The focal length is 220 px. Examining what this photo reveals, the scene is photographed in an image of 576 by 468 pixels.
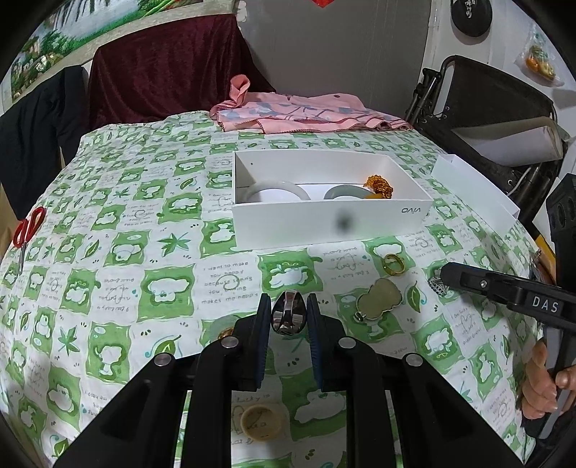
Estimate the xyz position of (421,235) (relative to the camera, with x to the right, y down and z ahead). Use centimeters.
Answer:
(14.3, -1.0, 20.9)

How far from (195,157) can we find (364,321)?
296mm

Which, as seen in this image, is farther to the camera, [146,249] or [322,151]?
[322,151]

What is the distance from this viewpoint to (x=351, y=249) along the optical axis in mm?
187

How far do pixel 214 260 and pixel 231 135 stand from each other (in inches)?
10.56

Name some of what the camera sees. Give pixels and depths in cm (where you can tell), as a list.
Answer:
- pale pendant (380,299): 15.4 cm
- gold ring (393,265)
- wide silver ring (288,320)
- white box (324,220): 16.9 cm

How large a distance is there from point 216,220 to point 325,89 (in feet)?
2.49

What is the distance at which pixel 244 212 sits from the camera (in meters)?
0.15

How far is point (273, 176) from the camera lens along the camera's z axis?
0.23 metres

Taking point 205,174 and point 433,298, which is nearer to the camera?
point 433,298

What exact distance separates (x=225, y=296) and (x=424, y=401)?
0.13 m

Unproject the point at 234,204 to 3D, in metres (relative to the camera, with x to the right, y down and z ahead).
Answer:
(-0.037, -0.027, 0.145)

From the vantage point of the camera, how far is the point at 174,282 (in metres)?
0.15

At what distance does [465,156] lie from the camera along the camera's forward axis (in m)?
0.48

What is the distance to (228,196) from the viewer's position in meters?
0.22

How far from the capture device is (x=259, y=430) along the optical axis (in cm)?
8.8

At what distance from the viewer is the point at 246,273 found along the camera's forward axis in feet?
0.53

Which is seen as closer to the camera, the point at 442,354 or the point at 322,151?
the point at 442,354
